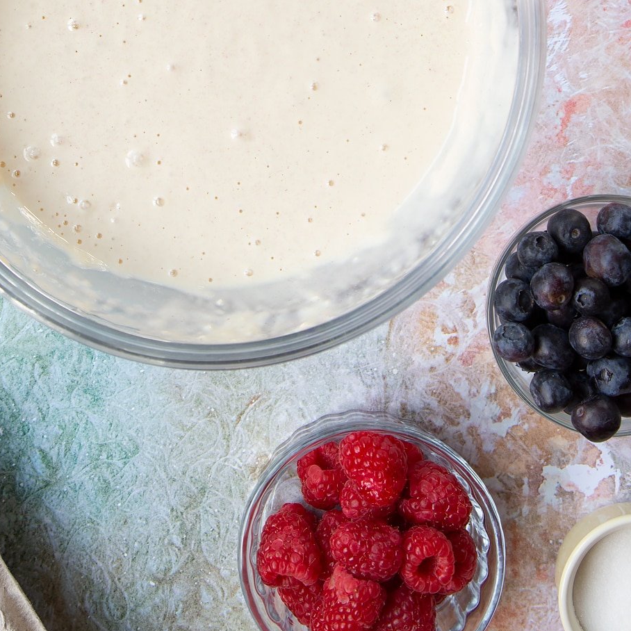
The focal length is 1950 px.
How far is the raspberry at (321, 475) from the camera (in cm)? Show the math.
Edge pixels: (315, 448), (332, 508)
Physical size ~ 2.2 cm
Size in pixels = sqrt((332 - 315)**2 + (508 - 448)**2) = 62 px
Distance = focal length * physical size / size in pixels = 1950 * 2.2 / 62 = 69.2 cm
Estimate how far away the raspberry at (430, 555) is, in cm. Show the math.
Edge pixels: (427, 526), (427, 593)
Physical size ~ 2.4 cm
Size in pixels = 593 - 526 = 67 px
Distance = focal length * physical size / size in pixels = 1950 * 2.4 / 67 = 69.9 cm
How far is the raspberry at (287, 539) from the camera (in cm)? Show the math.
Edge pixels: (297, 503), (298, 580)
Physical size ~ 2.7 cm
Size in pixels = sqrt((298 - 297)**2 + (580 - 503)**2) = 77 px
Distance = focal length * physical size / size in pixels = 1950 * 2.7 / 77 = 68.4 cm
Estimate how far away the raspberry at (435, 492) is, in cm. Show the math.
Edge pixels: (400, 500), (467, 522)
Physical size ~ 2.5 cm
Size in pixels = sqrt((467 - 400)**2 + (522 - 500)**2) = 71 px
Distance = focal length * physical size / size in pixels = 1950 * 2.5 / 71 = 68.7 cm
